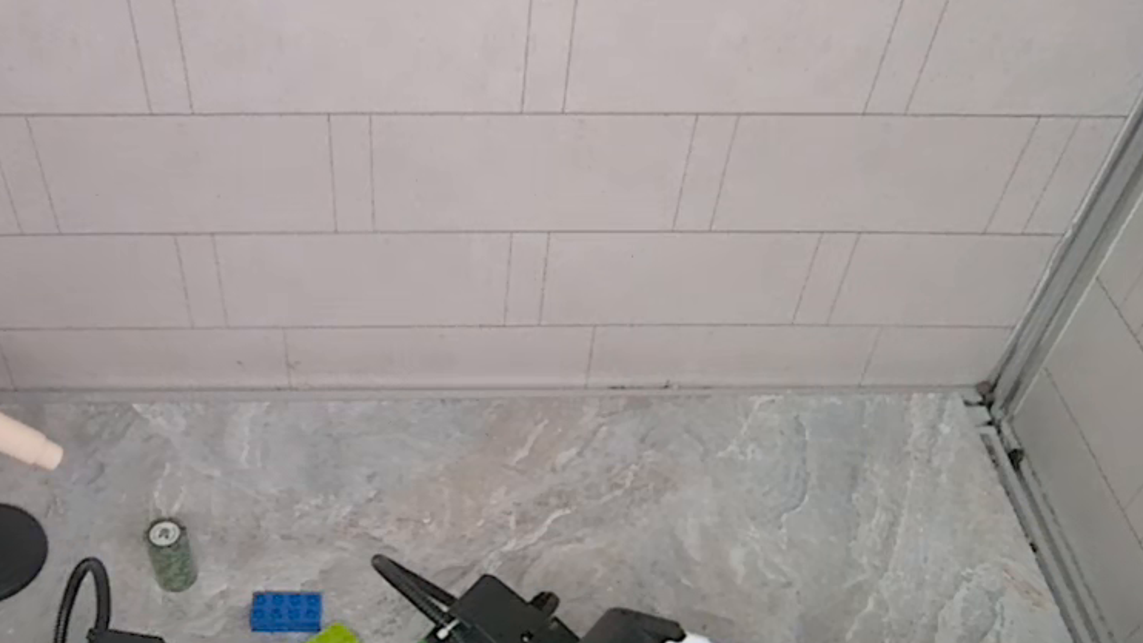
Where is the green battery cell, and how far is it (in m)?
(168, 542), 1.011 m
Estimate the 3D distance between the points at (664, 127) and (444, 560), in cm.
44.0
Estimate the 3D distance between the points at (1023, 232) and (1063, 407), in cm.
18.9
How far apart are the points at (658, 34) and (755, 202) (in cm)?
20.3
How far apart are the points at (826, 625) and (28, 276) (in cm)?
83.2
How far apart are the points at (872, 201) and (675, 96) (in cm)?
22.9
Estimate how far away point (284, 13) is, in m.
0.929
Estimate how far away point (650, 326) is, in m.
1.199
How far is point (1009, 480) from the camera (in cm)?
116.7
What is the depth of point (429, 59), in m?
0.961
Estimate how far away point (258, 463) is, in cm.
115.3
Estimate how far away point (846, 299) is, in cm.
115.6
